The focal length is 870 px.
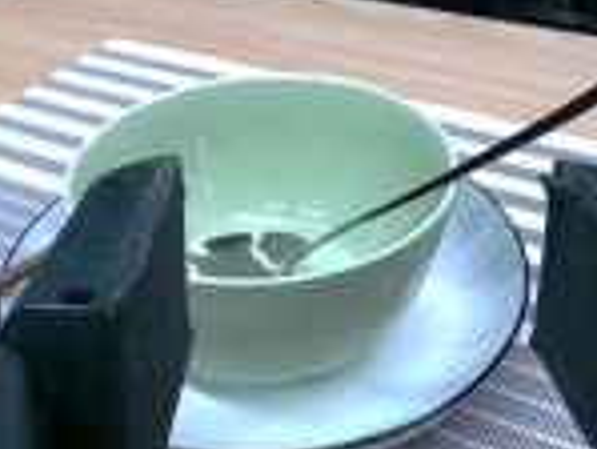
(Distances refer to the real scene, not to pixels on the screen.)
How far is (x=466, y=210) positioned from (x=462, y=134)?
0.108m

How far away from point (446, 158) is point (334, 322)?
0.220ft

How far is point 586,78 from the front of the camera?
47.1cm

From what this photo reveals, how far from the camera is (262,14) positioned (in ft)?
1.833

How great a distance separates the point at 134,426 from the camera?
0.080 metres

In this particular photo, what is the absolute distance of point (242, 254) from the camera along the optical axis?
300 mm

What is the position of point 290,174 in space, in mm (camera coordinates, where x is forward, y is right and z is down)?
(326, -3, -19)

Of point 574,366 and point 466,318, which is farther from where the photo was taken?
point 466,318

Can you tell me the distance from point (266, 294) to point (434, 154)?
3.36 inches

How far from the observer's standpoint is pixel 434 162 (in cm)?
27.9

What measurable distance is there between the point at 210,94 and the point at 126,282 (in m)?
0.244

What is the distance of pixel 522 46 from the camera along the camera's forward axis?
0.506 metres

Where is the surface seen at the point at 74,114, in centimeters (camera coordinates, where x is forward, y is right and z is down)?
(45.9, -11.9, -5.9)

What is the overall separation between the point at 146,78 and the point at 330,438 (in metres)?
0.291

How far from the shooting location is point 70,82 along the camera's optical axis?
489 mm

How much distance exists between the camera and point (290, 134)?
0.322m

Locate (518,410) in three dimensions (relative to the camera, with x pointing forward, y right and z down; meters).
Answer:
(0.281, 0.071, 0.060)

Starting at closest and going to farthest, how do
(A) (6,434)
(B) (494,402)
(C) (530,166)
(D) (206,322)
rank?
1. (A) (6,434)
2. (D) (206,322)
3. (B) (494,402)
4. (C) (530,166)

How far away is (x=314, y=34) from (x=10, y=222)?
236 millimetres

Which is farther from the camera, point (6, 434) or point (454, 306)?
point (454, 306)

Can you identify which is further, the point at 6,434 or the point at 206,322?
the point at 206,322

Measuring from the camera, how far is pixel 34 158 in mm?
422

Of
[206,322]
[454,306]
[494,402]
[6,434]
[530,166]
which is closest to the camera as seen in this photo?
[6,434]
